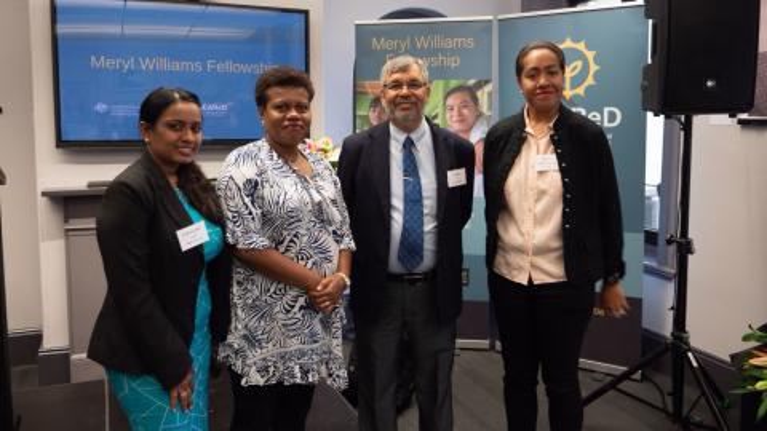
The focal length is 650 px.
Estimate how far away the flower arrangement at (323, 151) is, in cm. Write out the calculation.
Edge pixels: (305, 140), (338, 162)
Physical span ≈ 19.8 cm
Span in the image = √((338 - 305)² + (162 - 140)²) = 40 px
Depth = focal length · physical span / span in the image = 650 · 19.8 / 40 = 321.8 cm
